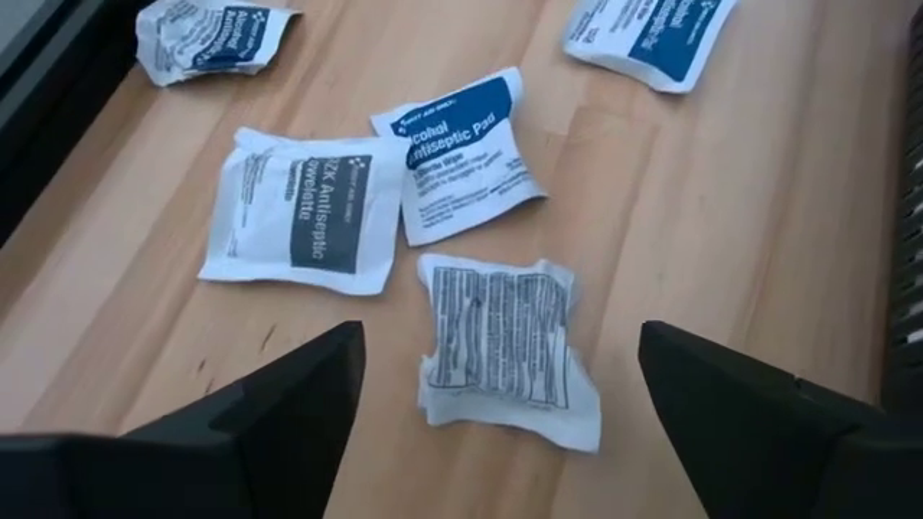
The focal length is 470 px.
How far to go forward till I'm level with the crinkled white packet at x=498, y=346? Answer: 0.4 inches.
